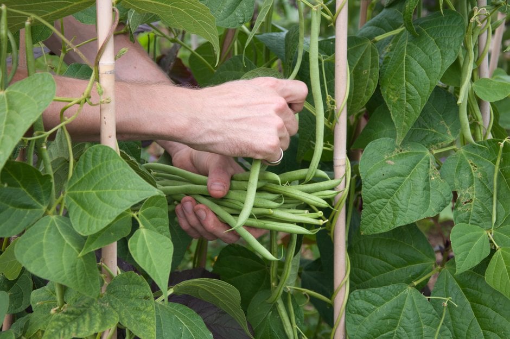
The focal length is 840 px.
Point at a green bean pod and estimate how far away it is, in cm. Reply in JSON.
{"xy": [316, 91], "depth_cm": 74.4}
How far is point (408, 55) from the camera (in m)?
0.797
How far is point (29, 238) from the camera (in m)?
0.592
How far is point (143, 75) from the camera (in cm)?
94.2
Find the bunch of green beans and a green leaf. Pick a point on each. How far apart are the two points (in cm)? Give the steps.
Bunch of green beans: at (263, 203), depth ~ 72.5 cm
Green leaf: at (418, 66), depth ~ 78.8 cm
Gap across the image ~ 19.3 cm
Depth gap = 78.8 - 72.5 = 6.3 cm
Straight-line distance = sqrt(gap across the image**2 + depth gap**2) = sqrt(19.3**2 + 6.3**2) = 20.3 cm
